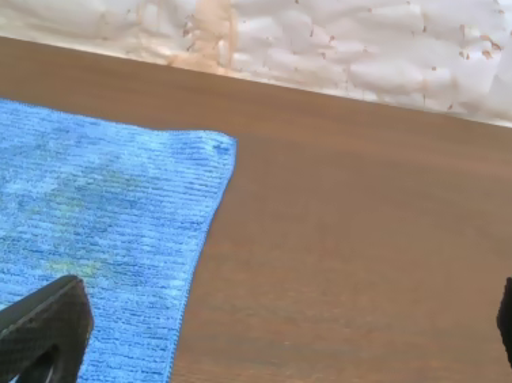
The blue cloth at pixel (19, 193) is positioned to the gripper's left.
In the pointing direction, the distance still to close between the jaws and the blue cloth at pixel (19, 193) is 0.21 m.
